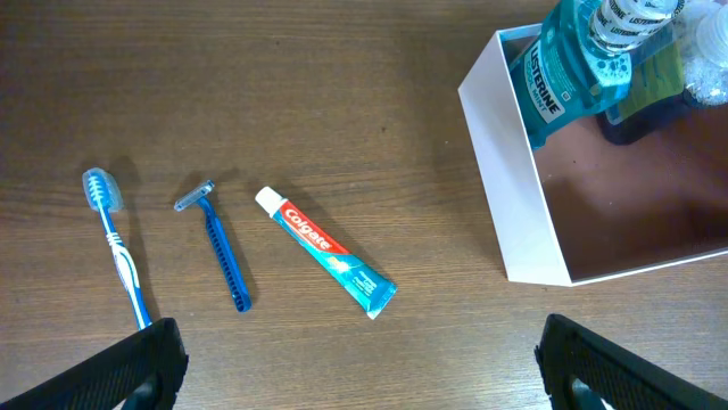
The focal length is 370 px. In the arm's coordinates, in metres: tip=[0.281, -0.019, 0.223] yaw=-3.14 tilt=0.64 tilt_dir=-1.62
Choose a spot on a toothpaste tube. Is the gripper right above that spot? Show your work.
Toothpaste tube: at (367, 286)
Spot straight below the gripper: (352, 294)
Offset right in the picture ≈ 0.013 m
Offset up in the picture ≈ 0.007 m
Picture right, in the arm's axes = (cos(yaw), sin(yaw)) = (cos(-3.14), sin(-3.14)) = (-1.000, -0.002)
Picture up, in the arm's axes = (-sin(yaw), cos(yaw)) = (0.002, -1.000)
Move = offset right × picture right + offset up × picture up = 0.013 × (-1.000, -0.002) + 0.007 × (0.002, -1.000) = (-0.013, -0.007) m
Goal = tip + move = (0.281, -0.019) + (-0.013, -0.007) = (0.268, -0.026) m
Distance to move = √((-0.013)² + (-0.007)²) = 0.015 m
Lined up (within 0.02 m)? 0.015 < 0.02, so yes
